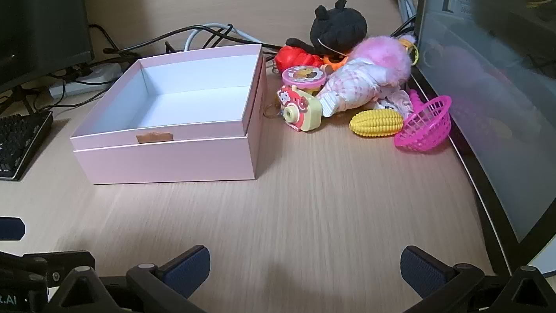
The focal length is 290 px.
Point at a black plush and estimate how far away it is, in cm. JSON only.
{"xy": [337, 26], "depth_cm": 37.7}
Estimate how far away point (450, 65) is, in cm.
29.6
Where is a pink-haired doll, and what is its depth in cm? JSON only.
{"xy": [367, 77], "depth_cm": 31.4}
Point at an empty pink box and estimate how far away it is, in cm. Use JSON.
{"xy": [167, 157], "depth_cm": 25.6}
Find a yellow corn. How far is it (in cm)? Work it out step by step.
Position in the image: (375, 123)
Edges: (375, 109), (377, 137)
Size in the image = sqrt((377 - 375)^2 + (137 - 109)^2) = 28 px
Actual size ≈ 3.2 cm
Depth = focal length * actual size / size in the image = 290 * 3.2 / 28 = 33.1 cm
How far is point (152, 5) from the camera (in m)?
0.414
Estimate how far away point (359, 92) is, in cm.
30.9
